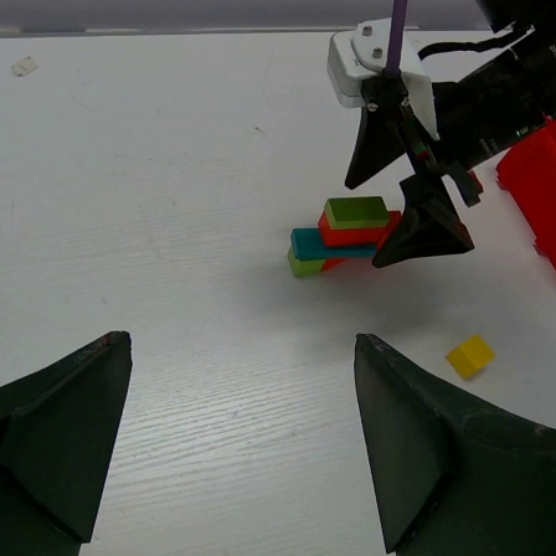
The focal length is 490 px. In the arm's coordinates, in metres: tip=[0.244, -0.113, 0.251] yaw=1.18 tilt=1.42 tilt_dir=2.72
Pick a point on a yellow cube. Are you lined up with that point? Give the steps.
Yellow cube: at (472, 355)
Spot straight below the gripper: (189, 478)
Offset right in the image ~ 0.230 m
Offset up in the image ~ 0.101 m
Image right, in the arm's axes = (cos(yaw), sin(yaw)) = (cos(1.18), sin(1.18)) = (0.381, 0.925)
Image up, in the arm's axes = (-sin(yaw), cos(yaw)) = (-0.925, 0.381)
Move = offset right * image right + offset up * image up = 0.230 * (0.381, 0.925) + 0.101 * (-0.925, 0.381) = (-0.006, 0.251) m
New position = tip + move = (0.244, -0.113) + (-0.006, 0.251) = (0.238, 0.138) m
Distance to move = sqrt((-0.006)**2 + 0.251**2) = 0.251 m
Lined up (within 0.02 m)? 0.251 >= 0.02, so no
